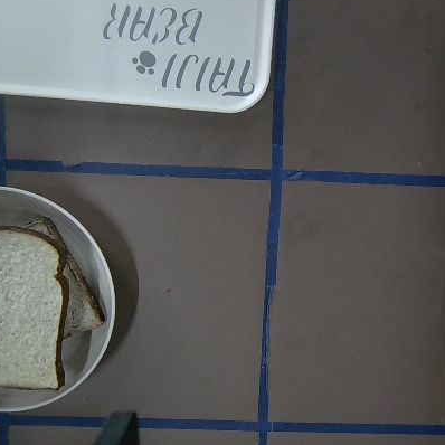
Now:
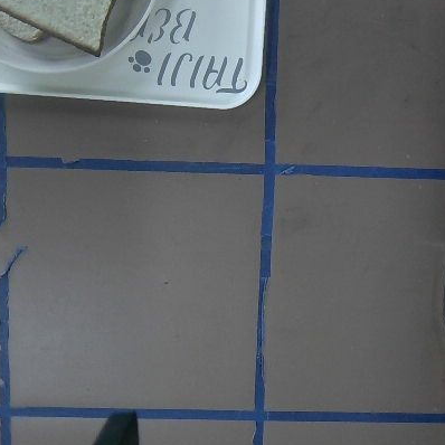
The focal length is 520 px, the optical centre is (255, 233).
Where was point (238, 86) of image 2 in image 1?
[245, 89]
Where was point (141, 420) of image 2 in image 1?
[142, 429]
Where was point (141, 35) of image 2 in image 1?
[145, 35]
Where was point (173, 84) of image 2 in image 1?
[178, 86]
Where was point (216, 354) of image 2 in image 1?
[219, 364]
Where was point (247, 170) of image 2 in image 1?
[253, 176]
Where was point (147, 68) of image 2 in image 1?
[151, 70]
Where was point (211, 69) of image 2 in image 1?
[218, 72]
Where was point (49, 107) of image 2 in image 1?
[50, 109]
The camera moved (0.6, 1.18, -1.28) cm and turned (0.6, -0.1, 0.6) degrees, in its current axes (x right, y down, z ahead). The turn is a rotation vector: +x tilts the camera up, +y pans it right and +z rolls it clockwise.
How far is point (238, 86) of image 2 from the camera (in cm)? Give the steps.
Match in image 1: (245, 89)
Lens distortion: small
Corrected for the turn = (245, 89) rotated by (-0.6, 0.1, -0.6) degrees = (244, 95)
Parallax in y = 95 - 86 = 9 px, too small to triangulate
Depth by eye ≈ 46.9 cm
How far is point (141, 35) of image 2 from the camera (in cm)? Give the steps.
Match in image 1: (145, 35)
Lens distortion: small
Corrected for the turn = (145, 35) rotated by (-0.6, 0.1, -0.6) degrees = (144, 42)
Parallax in y = 42 - 35 = 7 px, too small to triangulate
Depth by eye ≈ 46.5 cm
